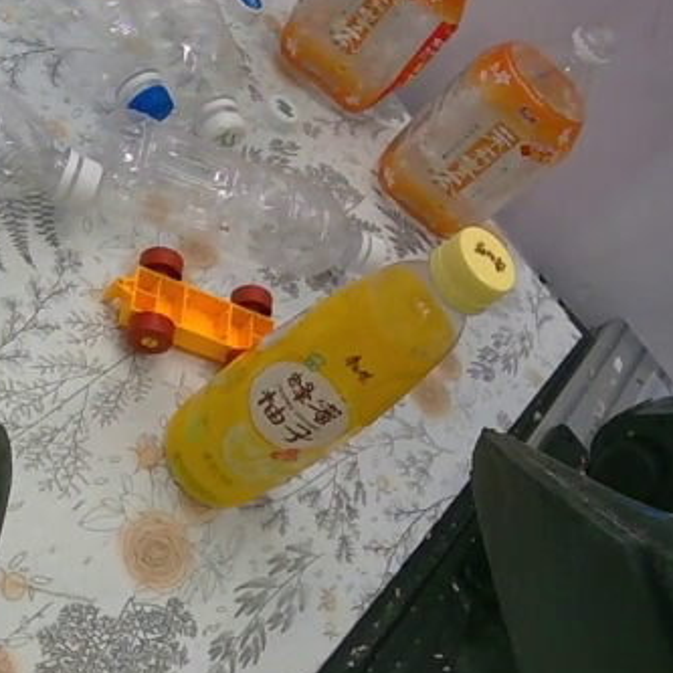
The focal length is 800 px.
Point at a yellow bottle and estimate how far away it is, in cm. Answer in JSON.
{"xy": [352, 356], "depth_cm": 33.3}
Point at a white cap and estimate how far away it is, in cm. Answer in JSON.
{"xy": [217, 122], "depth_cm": 53.4}
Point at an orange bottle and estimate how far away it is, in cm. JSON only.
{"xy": [504, 122], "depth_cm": 57.2}
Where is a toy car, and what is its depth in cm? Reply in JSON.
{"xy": [164, 314], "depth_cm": 47.4}
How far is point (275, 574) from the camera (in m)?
0.45
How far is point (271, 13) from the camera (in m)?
0.71
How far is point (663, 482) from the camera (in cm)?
48.3
